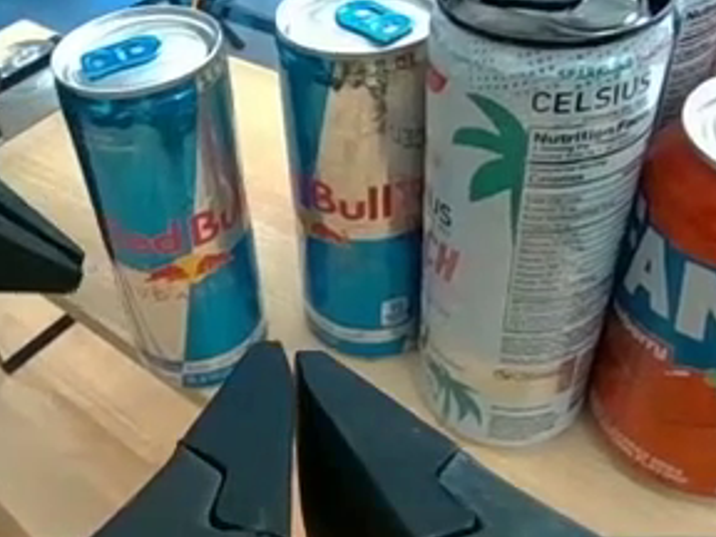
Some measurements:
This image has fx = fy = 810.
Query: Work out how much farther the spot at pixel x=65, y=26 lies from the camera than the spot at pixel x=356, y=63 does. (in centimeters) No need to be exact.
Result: 237 cm
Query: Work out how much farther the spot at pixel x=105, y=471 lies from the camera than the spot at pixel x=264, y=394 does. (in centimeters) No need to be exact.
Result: 36 cm
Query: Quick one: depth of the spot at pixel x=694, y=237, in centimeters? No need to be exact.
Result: 21 cm
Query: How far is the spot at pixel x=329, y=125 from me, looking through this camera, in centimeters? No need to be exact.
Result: 24 cm
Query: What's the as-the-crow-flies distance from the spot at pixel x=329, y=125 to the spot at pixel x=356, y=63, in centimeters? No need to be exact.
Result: 2 cm
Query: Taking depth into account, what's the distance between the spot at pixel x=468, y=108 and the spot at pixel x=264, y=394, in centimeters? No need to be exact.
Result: 13 cm
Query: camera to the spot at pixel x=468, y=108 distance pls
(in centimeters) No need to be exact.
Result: 20 cm
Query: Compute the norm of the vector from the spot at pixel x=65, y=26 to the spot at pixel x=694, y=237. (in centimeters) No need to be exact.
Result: 274 cm
